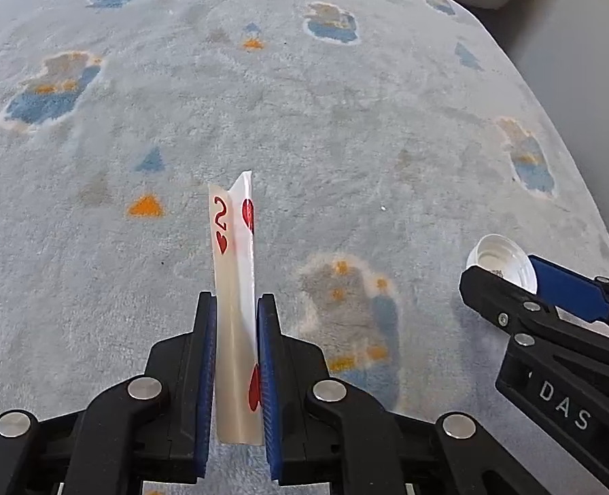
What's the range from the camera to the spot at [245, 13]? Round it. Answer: Approx. 31 centimeters.
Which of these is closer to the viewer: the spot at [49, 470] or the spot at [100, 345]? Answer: The spot at [49, 470].
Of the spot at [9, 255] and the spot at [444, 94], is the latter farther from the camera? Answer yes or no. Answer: Yes.
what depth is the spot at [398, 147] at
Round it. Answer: Approx. 25 centimeters.
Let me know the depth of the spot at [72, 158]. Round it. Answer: Approx. 18 centimeters.
